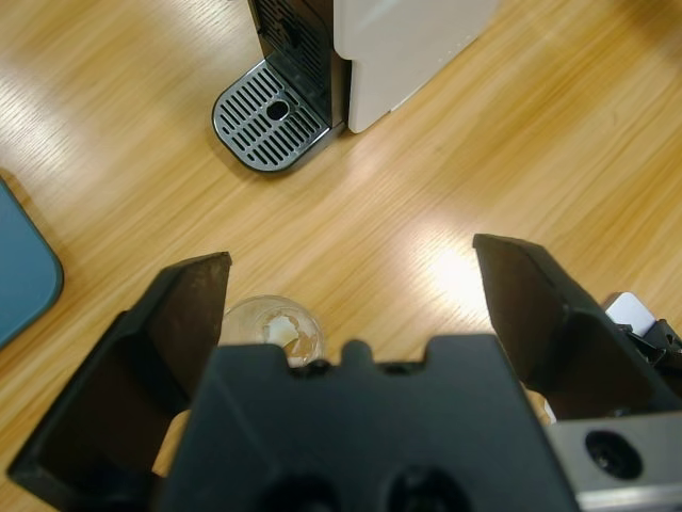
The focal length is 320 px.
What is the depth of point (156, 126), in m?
0.284
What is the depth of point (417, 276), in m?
0.286
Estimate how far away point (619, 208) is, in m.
0.300
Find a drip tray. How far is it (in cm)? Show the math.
Pixel: (263, 122)
Endpoints: (231, 86), (298, 158)
Span in pixels = √((298 - 231)² + (158 - 86)²) = 98 px
Physical span ≈ 8.2 cm
Distance from the camera = focal length × physical span / span in pixels = 320 × 8.2 / 98 = 26.8 cm
